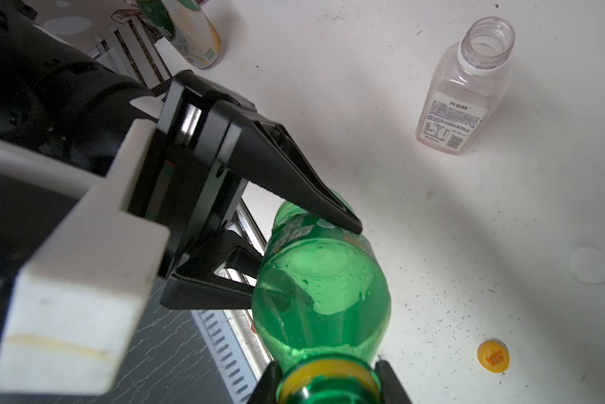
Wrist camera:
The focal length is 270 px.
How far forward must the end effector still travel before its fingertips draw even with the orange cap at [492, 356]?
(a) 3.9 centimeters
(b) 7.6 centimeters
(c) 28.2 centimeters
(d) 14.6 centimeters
d
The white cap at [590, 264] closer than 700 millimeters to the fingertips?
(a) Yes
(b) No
a
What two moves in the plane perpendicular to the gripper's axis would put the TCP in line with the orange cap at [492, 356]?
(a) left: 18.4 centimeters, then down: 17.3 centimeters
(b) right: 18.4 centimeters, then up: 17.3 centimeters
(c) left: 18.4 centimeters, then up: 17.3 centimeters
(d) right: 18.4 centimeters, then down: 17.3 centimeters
d
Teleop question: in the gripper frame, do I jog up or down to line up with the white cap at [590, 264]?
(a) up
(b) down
b
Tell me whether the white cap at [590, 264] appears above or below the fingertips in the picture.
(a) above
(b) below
a
